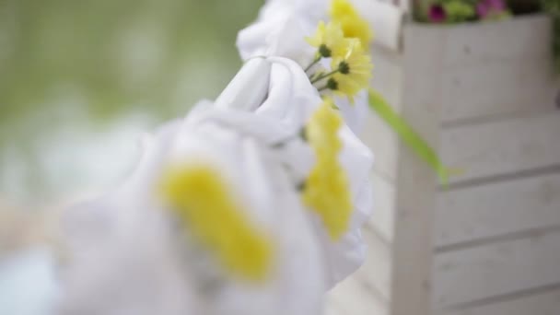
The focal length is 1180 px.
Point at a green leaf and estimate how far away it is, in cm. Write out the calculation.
Pixel: (409, 135)
Edge pixels: (369, 89), (448, 180)
Apparent size = sqrt((448 - 369)**2 + (180 - 89)**2) = 121 px
True size ~ 9.5 cm
Distance = focal length * true size / apparent size = 1180 * 9.5 / 121 = 92.6 cm
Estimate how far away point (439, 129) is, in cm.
94.1
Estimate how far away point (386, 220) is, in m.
0.97
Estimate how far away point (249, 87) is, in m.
0.58
